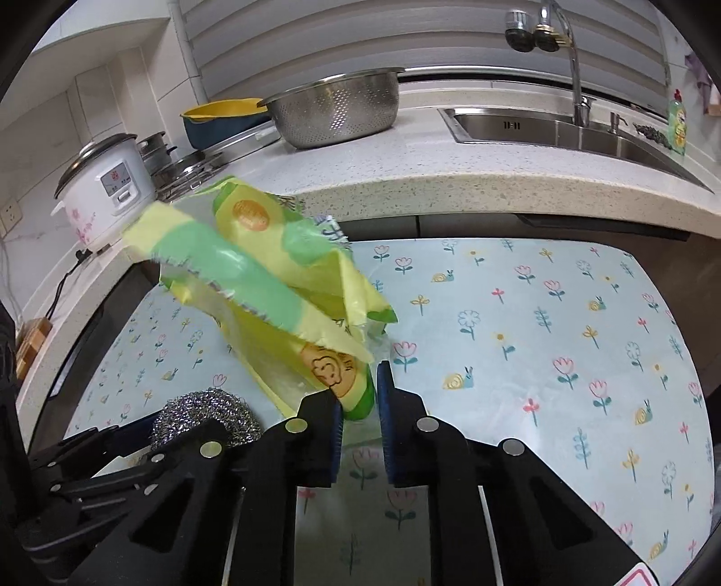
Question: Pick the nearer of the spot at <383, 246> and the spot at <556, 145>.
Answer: the spot at <383, 246>

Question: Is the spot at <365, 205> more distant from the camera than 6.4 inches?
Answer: yes

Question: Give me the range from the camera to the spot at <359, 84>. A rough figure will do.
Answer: 13 inches

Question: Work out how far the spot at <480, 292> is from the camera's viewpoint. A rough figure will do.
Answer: 8 inches

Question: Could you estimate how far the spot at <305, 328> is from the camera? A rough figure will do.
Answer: 4 inches

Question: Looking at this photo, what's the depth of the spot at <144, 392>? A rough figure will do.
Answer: 8 inches

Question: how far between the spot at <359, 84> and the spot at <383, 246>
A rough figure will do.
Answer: 11 inches

